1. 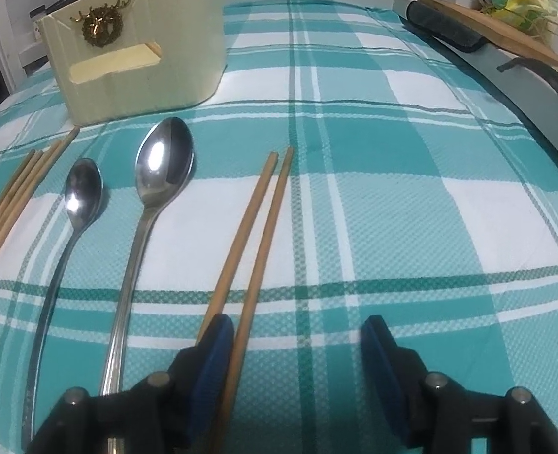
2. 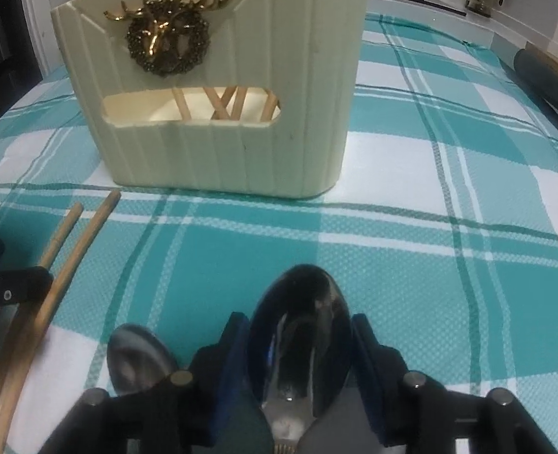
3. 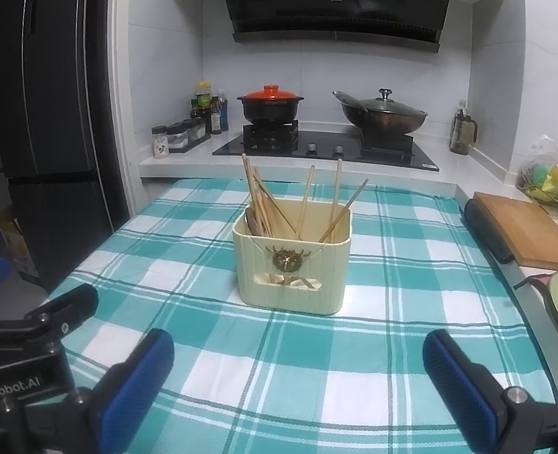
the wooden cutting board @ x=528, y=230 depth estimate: 47.8cm
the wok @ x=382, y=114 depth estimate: 89.2cm
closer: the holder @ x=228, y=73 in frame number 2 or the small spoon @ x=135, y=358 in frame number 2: the small spoon
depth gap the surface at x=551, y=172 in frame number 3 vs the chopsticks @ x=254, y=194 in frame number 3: 9.8cm
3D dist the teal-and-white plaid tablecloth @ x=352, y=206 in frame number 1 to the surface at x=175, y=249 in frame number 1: 9.7cm
